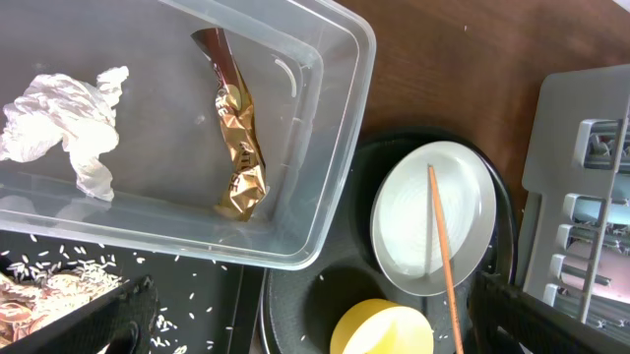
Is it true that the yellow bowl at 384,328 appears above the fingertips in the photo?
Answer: no
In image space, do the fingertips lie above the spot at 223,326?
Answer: yes
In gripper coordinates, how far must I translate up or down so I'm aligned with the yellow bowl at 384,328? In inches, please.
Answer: down by 10.3 inches
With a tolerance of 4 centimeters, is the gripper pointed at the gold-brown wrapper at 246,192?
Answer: no
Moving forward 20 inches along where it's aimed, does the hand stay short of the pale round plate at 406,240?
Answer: no
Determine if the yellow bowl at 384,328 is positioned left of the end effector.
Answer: no
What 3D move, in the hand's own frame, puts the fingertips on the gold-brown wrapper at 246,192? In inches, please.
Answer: left by 2.3 inches, down by 2.4 inches, forward by 6.8 inches
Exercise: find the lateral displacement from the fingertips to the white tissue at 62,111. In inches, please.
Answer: left by 6.6 inches
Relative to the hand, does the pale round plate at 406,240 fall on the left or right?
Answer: right
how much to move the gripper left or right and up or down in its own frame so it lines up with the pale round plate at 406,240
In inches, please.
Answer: right by 4.3 inches, down by 6.5 inches
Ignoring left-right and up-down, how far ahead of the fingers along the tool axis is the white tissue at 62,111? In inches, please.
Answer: about 5.4 inches
